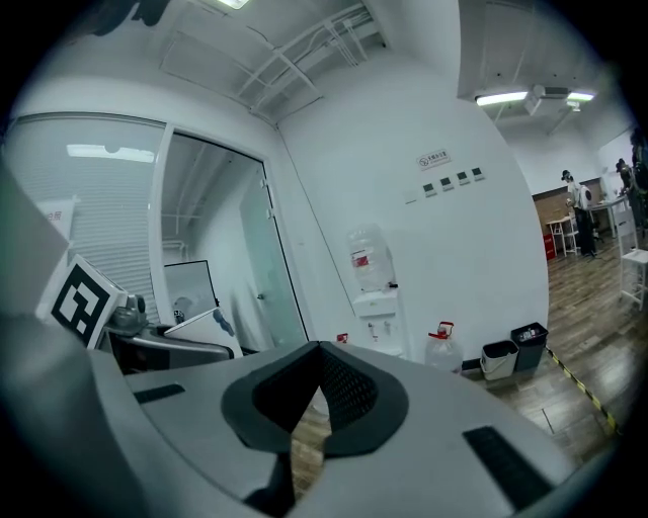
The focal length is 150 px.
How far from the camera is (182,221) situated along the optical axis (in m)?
2.61

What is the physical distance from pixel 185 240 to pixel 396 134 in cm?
445.7

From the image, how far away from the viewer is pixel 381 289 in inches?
37.54

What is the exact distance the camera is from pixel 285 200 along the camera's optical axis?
4.414 ft

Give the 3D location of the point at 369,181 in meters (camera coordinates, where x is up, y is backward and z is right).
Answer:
(0.635, -1.101, 0.366)

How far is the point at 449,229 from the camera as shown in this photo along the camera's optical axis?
86.6cm

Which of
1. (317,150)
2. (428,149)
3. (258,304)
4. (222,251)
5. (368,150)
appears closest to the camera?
(428,149)

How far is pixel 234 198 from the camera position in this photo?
1835 millimetres

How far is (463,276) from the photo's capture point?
843 mm

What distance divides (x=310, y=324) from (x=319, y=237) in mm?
773

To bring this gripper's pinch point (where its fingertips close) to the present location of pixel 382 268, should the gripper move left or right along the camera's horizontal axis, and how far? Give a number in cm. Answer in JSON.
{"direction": "right", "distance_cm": 38.5}

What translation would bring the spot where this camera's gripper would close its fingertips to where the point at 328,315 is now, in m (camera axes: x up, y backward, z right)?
(-0.455, -1.305, 0.062)

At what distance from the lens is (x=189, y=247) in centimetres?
308.1

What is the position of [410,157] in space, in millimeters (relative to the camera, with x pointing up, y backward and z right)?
(780, -917, 653)

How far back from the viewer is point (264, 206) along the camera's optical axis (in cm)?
136.2

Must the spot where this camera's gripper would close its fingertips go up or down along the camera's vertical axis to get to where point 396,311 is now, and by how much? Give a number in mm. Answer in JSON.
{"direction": "down", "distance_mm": 247}

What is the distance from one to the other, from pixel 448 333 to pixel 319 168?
172.5cm

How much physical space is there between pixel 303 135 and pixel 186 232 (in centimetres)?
362.9

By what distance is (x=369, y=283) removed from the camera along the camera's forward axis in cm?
97.8

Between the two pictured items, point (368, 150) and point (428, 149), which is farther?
point (368, 150)

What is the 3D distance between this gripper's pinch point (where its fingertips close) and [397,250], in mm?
1121

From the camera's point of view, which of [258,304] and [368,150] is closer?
[368,150]

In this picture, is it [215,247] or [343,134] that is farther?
[215,247]

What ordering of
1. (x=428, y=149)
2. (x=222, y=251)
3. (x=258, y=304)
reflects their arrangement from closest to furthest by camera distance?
1. (x=428, y=149)
2. (x=258, y=304)
3. (x=222, y=251)

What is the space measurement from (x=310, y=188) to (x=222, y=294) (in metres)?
2.28

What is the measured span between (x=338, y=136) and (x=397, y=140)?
52.9 centimetres

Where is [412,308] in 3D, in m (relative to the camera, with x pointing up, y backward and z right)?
(-0.351, -1.041, 0.682)
